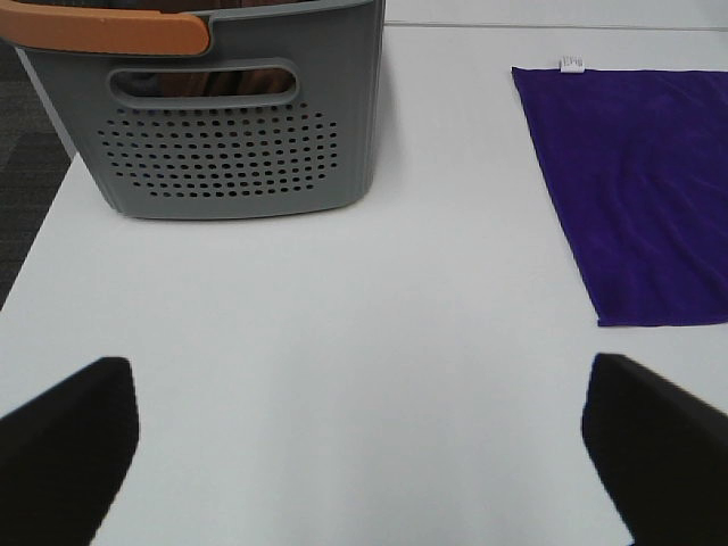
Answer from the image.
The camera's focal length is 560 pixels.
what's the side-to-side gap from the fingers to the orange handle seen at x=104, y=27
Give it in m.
0.144 meters left
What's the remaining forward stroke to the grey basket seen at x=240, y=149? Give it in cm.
31.0 centimeters
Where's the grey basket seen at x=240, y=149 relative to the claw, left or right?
Left
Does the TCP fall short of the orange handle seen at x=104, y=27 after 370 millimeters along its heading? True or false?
False
